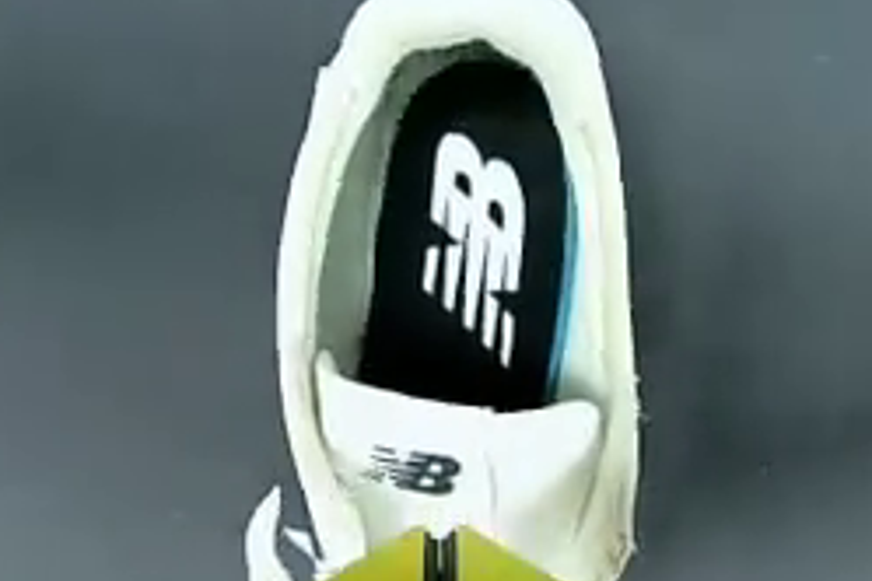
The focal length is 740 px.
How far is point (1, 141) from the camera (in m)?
0.23
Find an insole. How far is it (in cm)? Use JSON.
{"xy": [471, 246], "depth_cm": 19.6}
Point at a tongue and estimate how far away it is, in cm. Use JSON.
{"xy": [432, 467], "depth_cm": 13.5}
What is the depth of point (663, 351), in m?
0.24
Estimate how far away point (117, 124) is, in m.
0.23
